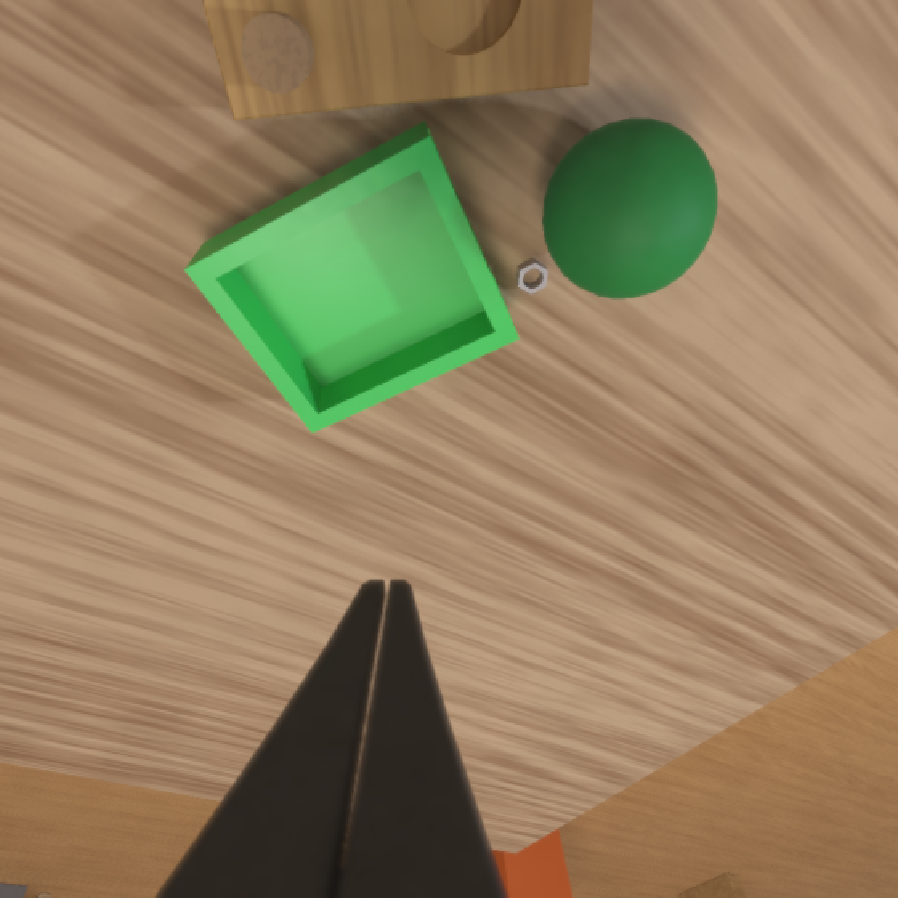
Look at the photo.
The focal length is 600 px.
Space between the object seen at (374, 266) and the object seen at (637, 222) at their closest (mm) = 18
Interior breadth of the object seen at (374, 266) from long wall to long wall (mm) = 54
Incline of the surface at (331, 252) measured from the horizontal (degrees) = 0
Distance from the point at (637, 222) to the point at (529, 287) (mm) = 57
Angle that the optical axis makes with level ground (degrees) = 52
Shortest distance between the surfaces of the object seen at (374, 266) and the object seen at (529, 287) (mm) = 6
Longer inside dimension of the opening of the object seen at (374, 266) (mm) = 67
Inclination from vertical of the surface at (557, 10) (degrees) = 90
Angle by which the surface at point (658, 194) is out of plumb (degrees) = 65
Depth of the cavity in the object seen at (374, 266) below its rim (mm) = 17
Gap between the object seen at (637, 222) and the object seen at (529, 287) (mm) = 10
